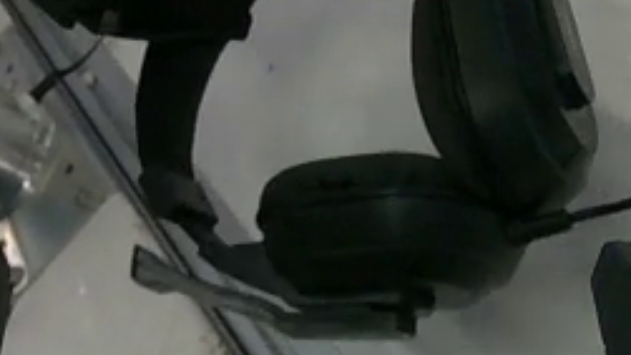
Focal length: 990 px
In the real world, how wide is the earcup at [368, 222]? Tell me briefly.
roughly 0.042 m
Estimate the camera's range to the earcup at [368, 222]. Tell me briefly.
Estimated at 0.308 m.
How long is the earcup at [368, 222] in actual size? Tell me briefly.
About 0.083 m.
